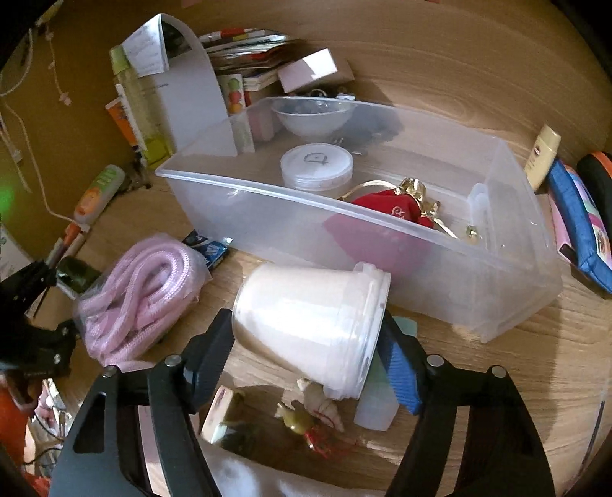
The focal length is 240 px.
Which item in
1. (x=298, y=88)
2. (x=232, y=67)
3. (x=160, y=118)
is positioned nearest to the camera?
(x=232, y=67)

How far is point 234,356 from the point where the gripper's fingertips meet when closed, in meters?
0.06

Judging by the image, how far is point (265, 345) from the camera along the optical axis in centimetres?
10.2

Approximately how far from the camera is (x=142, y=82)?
8.04 inches

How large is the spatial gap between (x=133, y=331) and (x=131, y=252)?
2.73 inches

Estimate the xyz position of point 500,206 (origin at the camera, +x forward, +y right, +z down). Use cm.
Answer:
(14.4, 16.6, -4.0)

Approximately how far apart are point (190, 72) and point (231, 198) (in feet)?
0.70

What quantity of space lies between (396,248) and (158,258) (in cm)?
16.3

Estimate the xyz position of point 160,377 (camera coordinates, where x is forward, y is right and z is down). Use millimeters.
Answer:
(60, -47, 41)

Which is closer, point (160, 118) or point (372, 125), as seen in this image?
point (372, 125)

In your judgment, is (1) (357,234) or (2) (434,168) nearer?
(1) (357,234)

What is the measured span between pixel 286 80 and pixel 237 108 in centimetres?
6.8

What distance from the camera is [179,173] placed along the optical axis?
0.13 metres

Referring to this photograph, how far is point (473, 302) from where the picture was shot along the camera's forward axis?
10.4 centimetres

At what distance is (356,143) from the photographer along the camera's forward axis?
22.8cm

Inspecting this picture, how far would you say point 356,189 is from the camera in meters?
0.20

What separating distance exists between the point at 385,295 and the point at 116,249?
28.0 cm

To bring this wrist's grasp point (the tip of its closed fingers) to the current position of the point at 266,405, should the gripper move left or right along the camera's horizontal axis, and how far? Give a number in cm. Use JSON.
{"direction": "left", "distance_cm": 2.3}

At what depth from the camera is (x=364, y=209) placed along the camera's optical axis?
0.321 ft

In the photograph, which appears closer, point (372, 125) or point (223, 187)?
point (223, 187)

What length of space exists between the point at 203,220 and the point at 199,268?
0.04 m

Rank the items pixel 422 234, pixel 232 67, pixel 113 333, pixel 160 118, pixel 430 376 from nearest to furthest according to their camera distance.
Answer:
pixel 430 376 < pixel 422 234 < pixel 113 333 < pixel 232 67 < pixel 160 118

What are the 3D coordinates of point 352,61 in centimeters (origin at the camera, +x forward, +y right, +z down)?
(23.2, 6.8, -25.7)

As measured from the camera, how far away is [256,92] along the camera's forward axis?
0.22m

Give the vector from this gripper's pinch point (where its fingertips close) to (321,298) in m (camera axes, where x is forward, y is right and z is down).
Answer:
(-0.030, 0.007, -0.018)

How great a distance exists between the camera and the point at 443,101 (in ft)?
0.73

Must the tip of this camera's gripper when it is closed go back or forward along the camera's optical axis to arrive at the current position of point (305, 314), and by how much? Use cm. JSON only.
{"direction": "back", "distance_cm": 3.2}
